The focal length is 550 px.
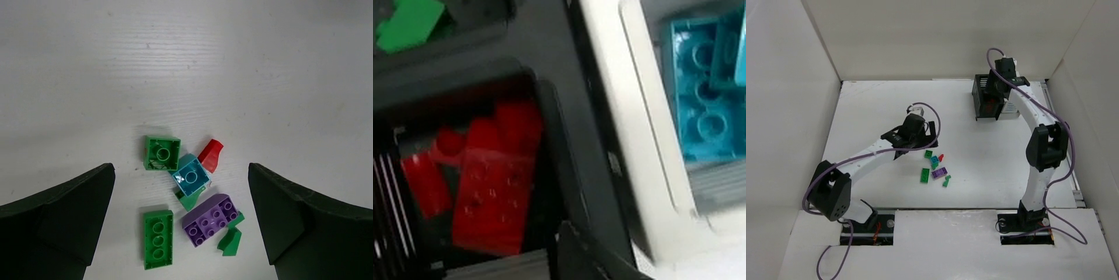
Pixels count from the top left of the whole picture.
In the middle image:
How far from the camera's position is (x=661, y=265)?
0.17 m

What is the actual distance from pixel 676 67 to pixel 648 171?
0.10 meters

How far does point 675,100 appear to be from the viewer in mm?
260

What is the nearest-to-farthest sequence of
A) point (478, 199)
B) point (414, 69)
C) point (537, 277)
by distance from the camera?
1. point (414, 69)
2. point (537, 277)
3. point (478, 199)

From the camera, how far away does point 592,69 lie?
17.7cm

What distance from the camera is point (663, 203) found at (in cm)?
17.3

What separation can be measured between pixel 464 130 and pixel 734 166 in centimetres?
12.3

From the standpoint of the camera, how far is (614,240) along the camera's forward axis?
17.3 cm

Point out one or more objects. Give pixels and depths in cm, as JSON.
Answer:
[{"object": "green brick", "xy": [409, 19], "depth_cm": 24.2}]

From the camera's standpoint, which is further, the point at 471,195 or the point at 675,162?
the point at 471,195

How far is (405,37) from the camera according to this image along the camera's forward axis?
0.24 metres

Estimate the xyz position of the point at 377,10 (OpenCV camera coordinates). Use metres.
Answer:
(-0.095, -0.068, 0.277)

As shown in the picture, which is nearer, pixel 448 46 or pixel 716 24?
pixel 448 46

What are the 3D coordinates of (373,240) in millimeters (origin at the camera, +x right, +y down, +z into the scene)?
(-71, 39, 200)

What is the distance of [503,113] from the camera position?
0.760 ft

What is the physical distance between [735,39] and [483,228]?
13.2 centimetres

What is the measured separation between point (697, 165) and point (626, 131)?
10.5 centimetres

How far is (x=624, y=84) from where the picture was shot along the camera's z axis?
17.2cm
